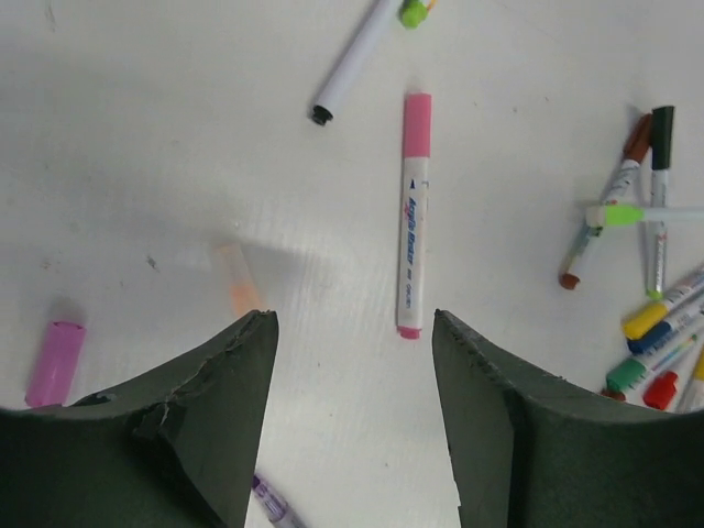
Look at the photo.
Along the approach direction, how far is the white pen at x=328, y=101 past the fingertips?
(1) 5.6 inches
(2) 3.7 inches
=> (2) 3.7 inches
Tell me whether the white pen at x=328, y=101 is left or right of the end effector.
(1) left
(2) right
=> (1) left
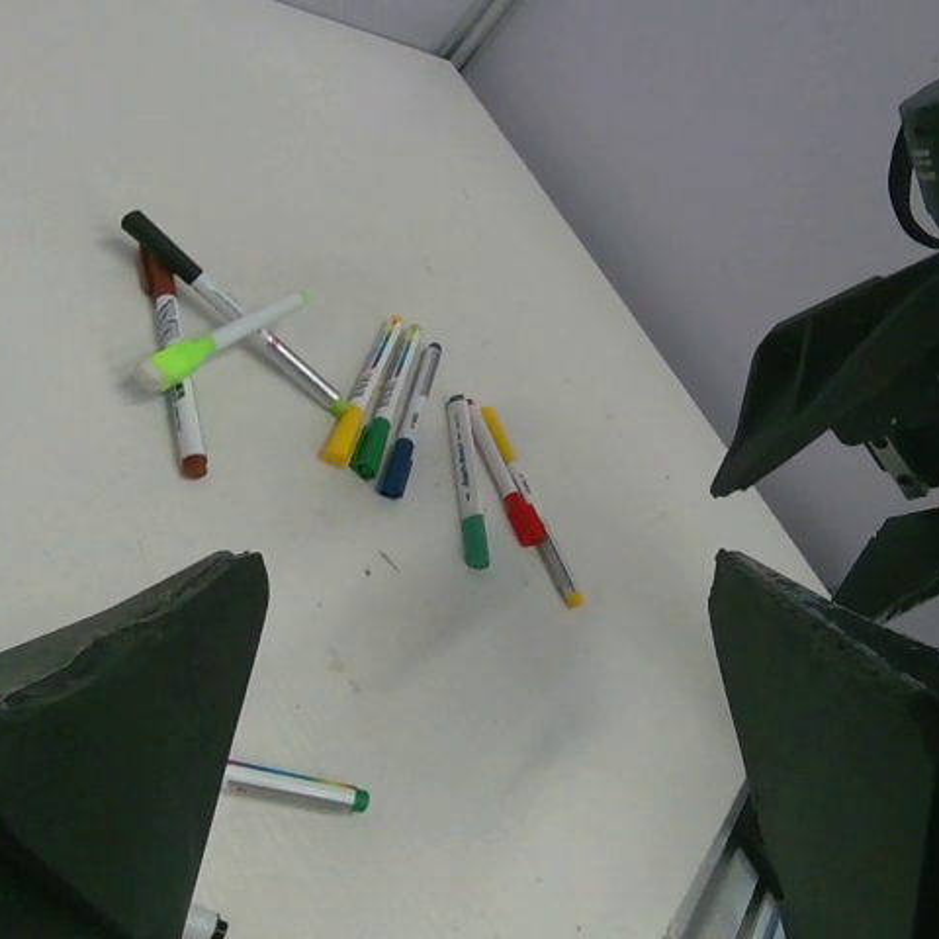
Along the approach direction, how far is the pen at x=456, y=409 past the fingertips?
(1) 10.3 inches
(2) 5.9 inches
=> (1) 10.3 inches
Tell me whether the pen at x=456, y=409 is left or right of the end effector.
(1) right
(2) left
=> (2) left
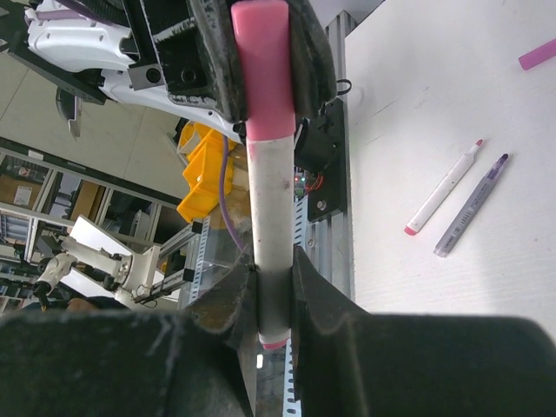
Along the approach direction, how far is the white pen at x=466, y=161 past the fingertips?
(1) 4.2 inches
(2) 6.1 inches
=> (2) 6.1 inches
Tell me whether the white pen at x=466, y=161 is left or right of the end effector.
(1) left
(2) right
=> (2) right
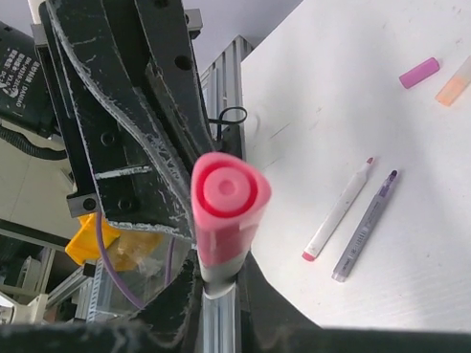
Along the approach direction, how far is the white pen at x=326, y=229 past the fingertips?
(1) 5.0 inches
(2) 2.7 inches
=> (1) 5.0 inches
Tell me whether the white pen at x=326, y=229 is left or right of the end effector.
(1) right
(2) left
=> (1) right
